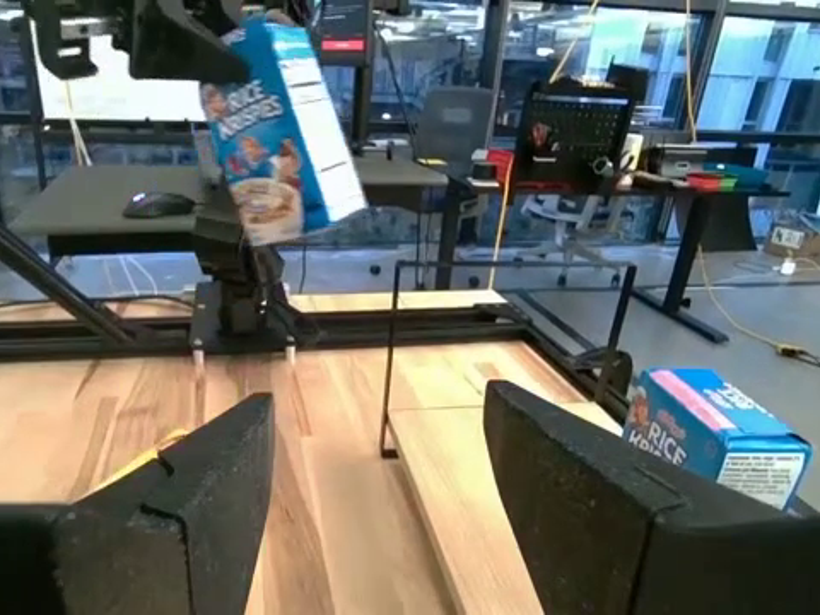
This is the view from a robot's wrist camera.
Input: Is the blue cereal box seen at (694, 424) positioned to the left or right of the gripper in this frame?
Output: For the blue cereal box seen at (694, 424), it's right.
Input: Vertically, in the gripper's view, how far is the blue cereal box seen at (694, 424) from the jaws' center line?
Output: 9.2cm down.
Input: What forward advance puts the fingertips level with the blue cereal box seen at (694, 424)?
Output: Approx. 13.5cm.
